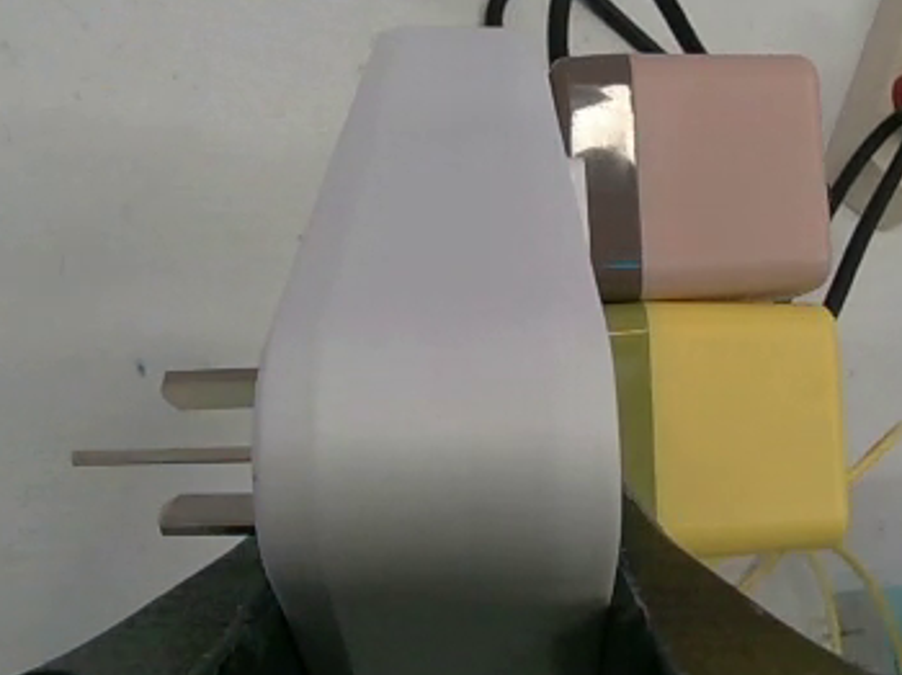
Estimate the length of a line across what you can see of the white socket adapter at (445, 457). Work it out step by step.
Real size ≈ 3.0 cm
Opposite edges: (253, 457), (617, 457)
Apparent size = 617 - 253 = 364 px
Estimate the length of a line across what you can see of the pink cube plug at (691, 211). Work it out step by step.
Real size ≈ 4.0 cm
Opposite edges: (691, 55), (691, 300)
Apparent size = 300 - 55 = 245 px
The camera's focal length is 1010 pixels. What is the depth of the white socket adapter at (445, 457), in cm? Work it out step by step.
Depth = focal length · real size / apparent size = 1010 · 3.0 / 364 = 8.3 cm
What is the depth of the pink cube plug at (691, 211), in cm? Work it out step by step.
Depth = focal length · real size / apparent size = 1010 · 4.0 / 245 = 16.5 cm
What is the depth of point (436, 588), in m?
0.085
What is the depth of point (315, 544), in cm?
8.1
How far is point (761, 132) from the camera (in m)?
0.161
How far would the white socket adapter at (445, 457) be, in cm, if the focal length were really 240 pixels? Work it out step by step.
Depth = focal length · real size / apparent size = 240 · 3.0 / 364 = 2.0 cm
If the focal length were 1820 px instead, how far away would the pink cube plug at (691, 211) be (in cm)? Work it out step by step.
Depth = focal length · real size / apparent size = 1820 · 4.0 / 245 = 29.7 cm
